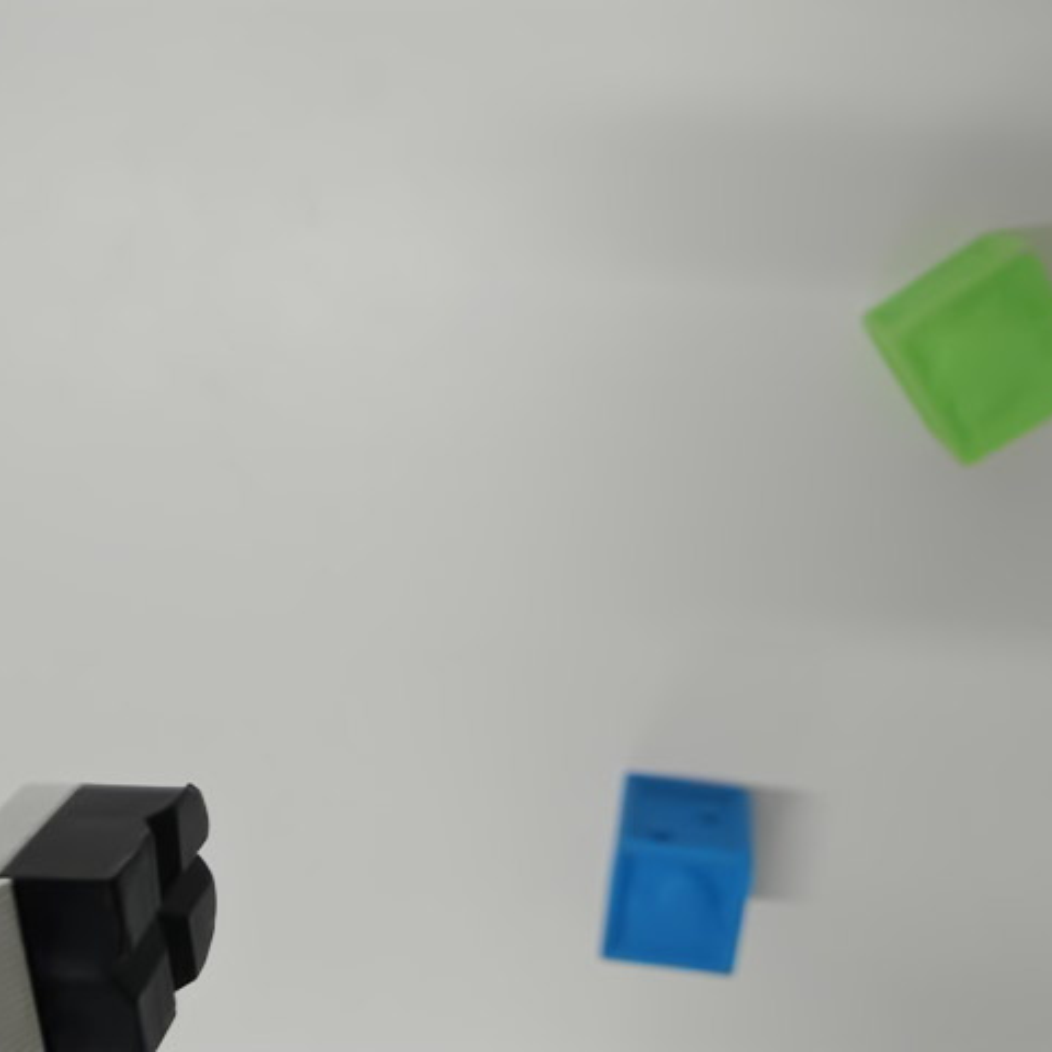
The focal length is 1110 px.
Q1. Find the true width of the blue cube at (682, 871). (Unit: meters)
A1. 0.056 m

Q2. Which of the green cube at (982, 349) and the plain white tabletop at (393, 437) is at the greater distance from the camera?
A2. the plain white tabletop

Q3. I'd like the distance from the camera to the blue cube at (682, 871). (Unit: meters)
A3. 0.436 m

